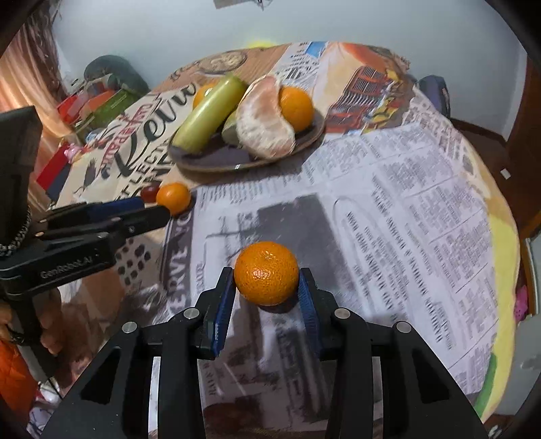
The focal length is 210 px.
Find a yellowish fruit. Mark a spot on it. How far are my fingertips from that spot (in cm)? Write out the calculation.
Where the fingertips would meet: at (265, 281), depth ≈ 12.9 cm
Yellowish fruit: at (265, 273), depth ≈ 10.2 cm
Ahead = object depth - fingertip depth = 10.2 - 12.9 = -2.7 cm
Right of the fingertips ≈ 0.0 cm
Down from the fingertips ≈ -1.2 cm
Straight-line distance = sqrt(ahead^2 + right^2 + down^2) = sqrt((-2.7)^2 + 0.0^2 + (-1.2)^2) = 3.0 cm
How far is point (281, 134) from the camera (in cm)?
16.6
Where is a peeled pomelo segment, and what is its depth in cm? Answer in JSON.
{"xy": [263, 131], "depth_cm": 16.6}
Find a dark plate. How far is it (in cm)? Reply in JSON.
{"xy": [218, 157], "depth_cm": 21.6}
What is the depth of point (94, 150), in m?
0.308
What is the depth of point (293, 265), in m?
0.110
